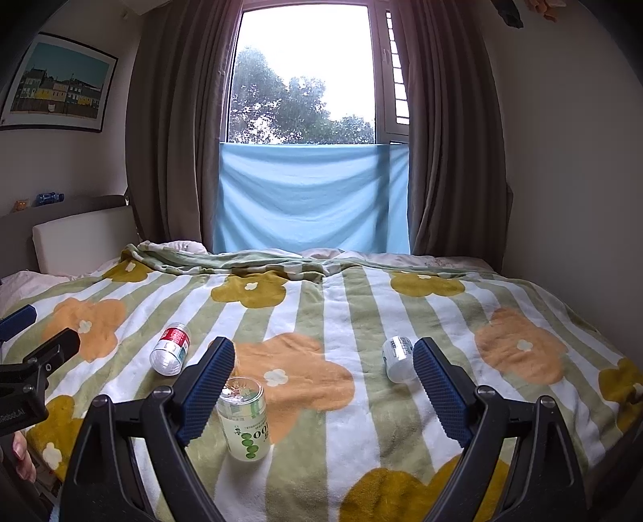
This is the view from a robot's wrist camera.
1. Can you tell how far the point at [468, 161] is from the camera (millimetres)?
1018 mm.
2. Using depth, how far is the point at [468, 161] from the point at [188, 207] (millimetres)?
1435 mm.
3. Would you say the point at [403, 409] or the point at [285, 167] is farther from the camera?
The point at [285, 167].
